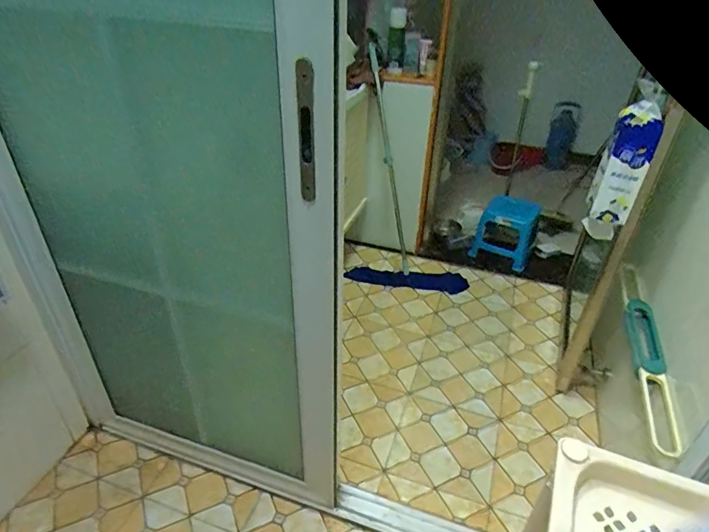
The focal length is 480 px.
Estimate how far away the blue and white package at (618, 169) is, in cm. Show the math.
Endpoints: (649, 100), (595, 239)
True size ≈ 38.5 cm
Size in pixels = √((649 − 595)² + (239 − 100)²) = 149 px
Depth = focal length × true size / size in pixels = 480 × 38.5 / 149 = 124.0 cm
